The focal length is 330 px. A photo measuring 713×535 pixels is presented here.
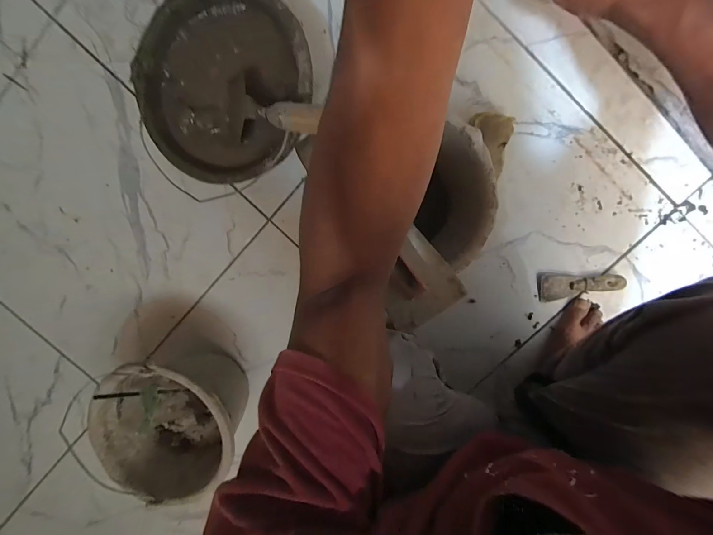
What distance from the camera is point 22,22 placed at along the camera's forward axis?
0.569m

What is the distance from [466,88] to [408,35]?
19.80 inches

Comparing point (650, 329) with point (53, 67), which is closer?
point (650, 329)

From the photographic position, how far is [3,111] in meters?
0.599

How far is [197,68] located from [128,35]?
241 millimetres

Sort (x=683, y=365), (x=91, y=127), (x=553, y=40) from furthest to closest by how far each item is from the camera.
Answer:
(x=91, y=127)
(x=553, y=40)
(x=683, y=365)

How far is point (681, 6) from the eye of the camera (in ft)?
0.795

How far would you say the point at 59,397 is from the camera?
702mm

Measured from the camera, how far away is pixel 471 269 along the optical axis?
1.933 ft

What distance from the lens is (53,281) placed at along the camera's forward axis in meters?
0.636

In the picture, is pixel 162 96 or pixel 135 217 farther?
pixel 135 217

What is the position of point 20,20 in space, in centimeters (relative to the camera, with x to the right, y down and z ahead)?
(-58.6, -43.1, 56.8)

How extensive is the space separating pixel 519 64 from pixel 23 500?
1328 millimetres

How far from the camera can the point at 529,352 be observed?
610 millimetres

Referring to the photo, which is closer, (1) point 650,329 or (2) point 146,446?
(1) point 650,329

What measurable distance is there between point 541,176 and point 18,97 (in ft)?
3.080

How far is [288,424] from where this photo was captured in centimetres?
18.7

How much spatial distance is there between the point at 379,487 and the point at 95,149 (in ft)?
2.390

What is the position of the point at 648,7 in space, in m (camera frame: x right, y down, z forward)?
(0.228, -0.204, 0.255)

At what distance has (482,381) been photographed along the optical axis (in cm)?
61.5

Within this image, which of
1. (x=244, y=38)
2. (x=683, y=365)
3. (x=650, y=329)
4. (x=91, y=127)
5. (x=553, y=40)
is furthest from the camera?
(x=91, y=127)

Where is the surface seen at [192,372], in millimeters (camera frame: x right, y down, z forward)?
(-334, 214, 665)

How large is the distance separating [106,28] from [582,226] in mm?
904
